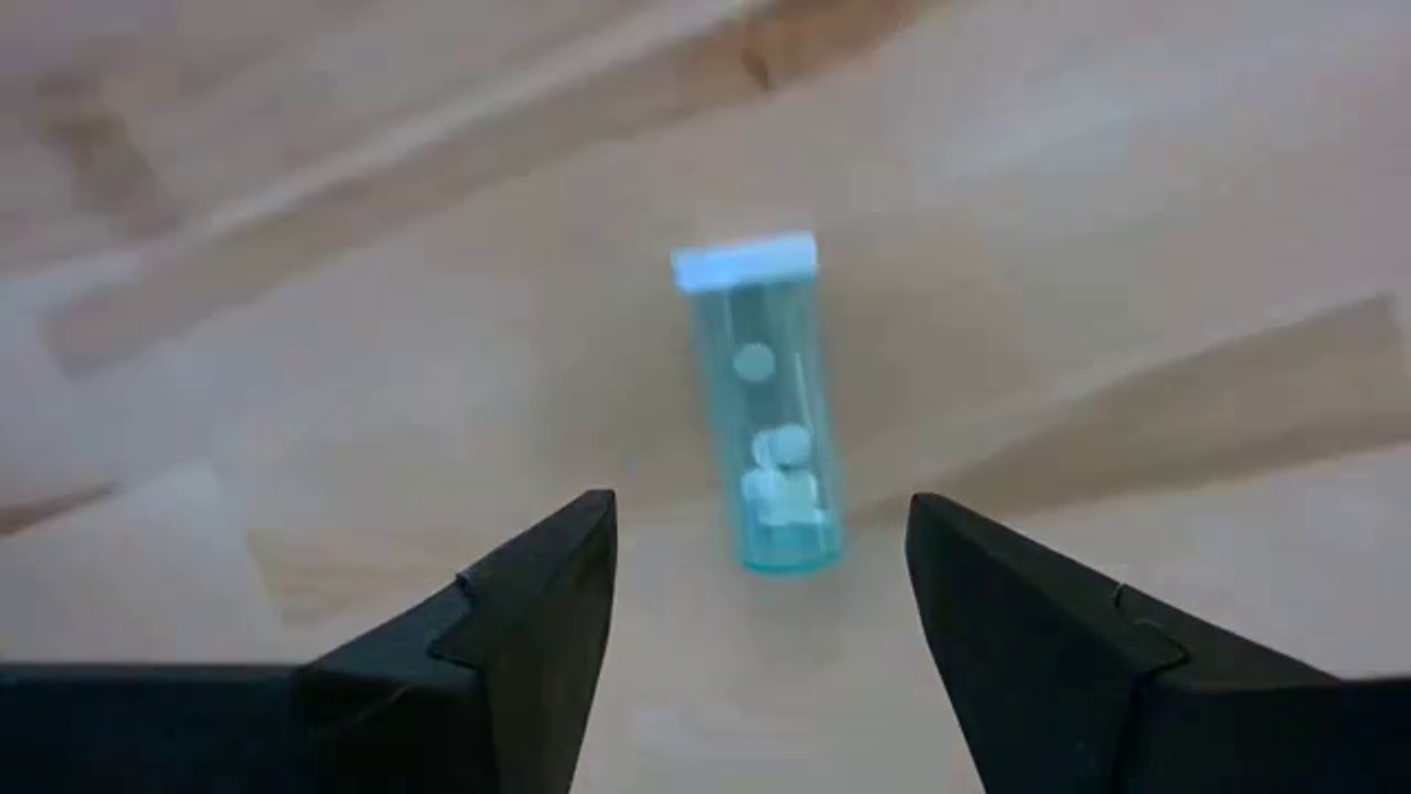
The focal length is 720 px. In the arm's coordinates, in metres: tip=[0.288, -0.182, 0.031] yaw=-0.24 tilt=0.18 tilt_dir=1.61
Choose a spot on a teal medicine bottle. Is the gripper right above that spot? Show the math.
Teal medicine bottle: at (766, 420)
Where the gripper would land: (769, 463)
Gap right in the image ≈ 0.000 m
Gap up in the image ≈ 0.008 m
Image right, in the arm's axes = (cos(yaw), sin(yaw)) = (cos(-0.24), sin(-0.24)) = (0.971, -0.238)
Image up, in the arm's axes = (-sin(yaw), cos(yaw)) = (0.238, 0.971)
Move = gap right · image right + gap up · image up = 0.000 · (0.971, -0.238) + 0.008 · (0.238, 0.971) = (0.002, 0.008) m
Goal = tip + move = (0.288, -0.182) + (0.002, 0.008) = (0.290, -0.174) m
Distance to move = √(0.002² + 0.008²) = 0.008 m
Lined up (within 0.02 m)? 0.008 < 0.02, so yes
